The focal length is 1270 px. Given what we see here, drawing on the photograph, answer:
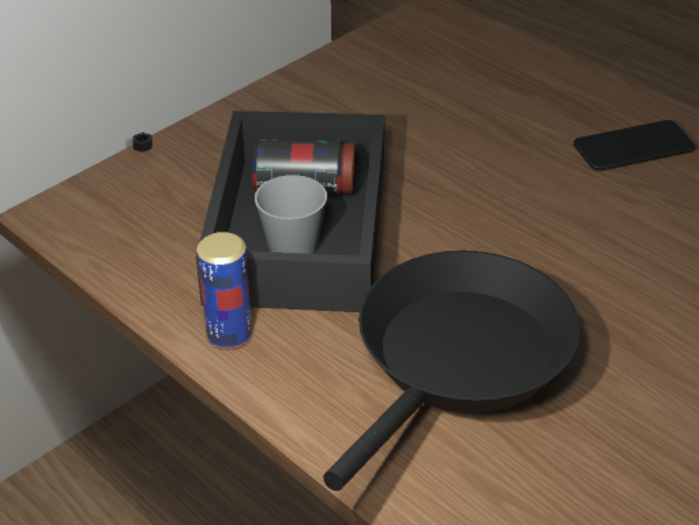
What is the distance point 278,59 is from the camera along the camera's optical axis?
2.263 metres

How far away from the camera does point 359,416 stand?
1.364m

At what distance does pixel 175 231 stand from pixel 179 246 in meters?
0.031

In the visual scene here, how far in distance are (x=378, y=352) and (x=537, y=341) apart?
0.182m

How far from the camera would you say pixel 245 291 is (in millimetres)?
1403

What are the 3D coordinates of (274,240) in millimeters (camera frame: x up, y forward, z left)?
(26, 1534, 90)

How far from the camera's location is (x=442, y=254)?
1.500 m

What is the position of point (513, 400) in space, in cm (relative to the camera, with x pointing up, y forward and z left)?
(-14.4, 134.6, -17.0)

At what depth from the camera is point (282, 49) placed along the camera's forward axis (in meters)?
2.259

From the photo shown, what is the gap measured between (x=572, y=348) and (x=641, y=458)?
0.448 ft

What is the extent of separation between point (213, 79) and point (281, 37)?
158mm

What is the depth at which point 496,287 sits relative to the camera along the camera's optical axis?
1500mm

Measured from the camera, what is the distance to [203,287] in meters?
1.393

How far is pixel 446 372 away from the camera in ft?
4.620

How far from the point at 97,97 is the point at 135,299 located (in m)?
0.594

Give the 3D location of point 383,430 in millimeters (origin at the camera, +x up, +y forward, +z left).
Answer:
(-167, 1272, -34)

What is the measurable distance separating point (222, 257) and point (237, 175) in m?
0.315

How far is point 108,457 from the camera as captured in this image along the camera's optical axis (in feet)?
7.548
